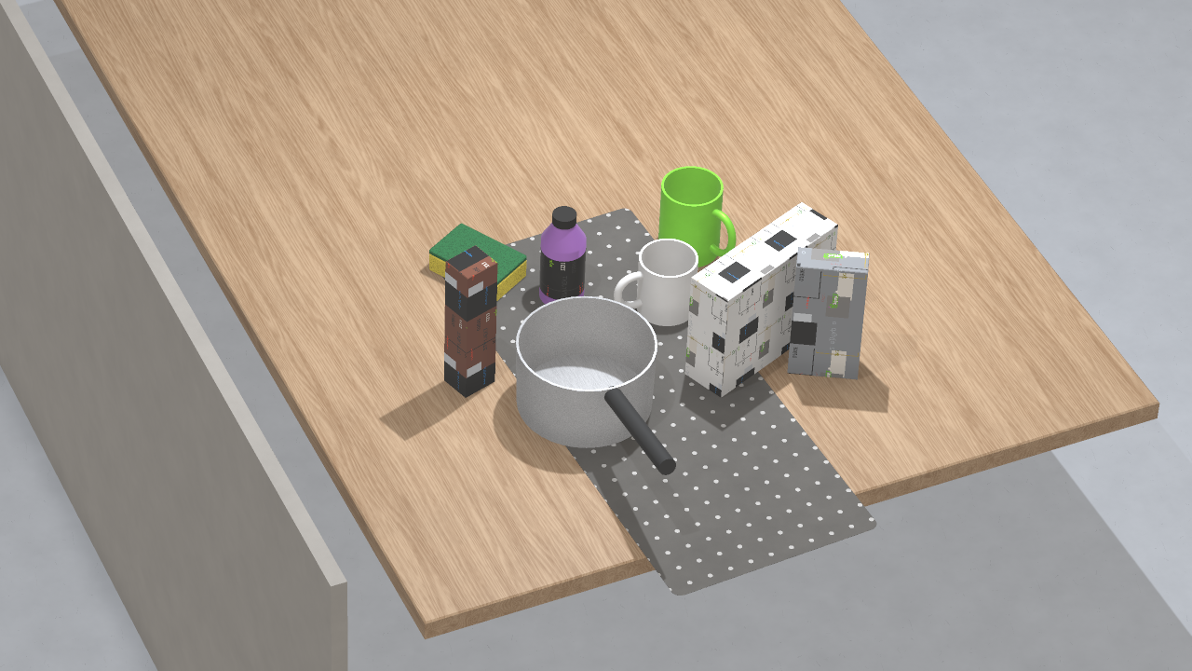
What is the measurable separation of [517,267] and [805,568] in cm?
79.6

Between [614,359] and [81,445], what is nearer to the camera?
[614,359]

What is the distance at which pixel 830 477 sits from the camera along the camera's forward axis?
16.965 feet

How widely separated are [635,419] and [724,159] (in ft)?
2.078

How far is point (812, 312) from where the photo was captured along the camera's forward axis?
17.175 ft

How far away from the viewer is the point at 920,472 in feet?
17.005

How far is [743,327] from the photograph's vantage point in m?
5.223

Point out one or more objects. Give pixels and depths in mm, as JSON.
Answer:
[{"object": "box", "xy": [750, 300], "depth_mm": 5202}, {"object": "bottle", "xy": [562, 257], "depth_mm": 5322}]

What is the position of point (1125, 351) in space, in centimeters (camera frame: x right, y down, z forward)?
(77.2, 2.4, 631.2)

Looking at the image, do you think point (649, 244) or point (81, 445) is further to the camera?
point (81, 445)

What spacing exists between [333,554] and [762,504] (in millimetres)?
994

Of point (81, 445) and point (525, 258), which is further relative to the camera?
point (81, 445)

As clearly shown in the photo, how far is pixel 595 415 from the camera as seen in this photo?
5.158 m

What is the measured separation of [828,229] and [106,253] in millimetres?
911

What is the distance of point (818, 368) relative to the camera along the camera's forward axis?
17.371ft

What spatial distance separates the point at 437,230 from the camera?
17.989ft

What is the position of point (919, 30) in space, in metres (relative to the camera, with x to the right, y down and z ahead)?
(0.513, -0.483, 6.861)

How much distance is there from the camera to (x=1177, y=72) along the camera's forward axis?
267.84 inches
